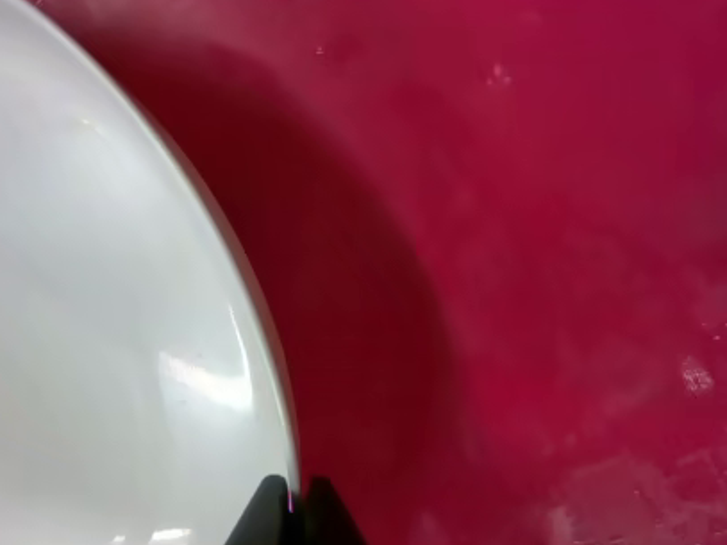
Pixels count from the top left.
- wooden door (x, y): wooden door not visible
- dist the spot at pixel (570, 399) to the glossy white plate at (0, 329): 12 cm
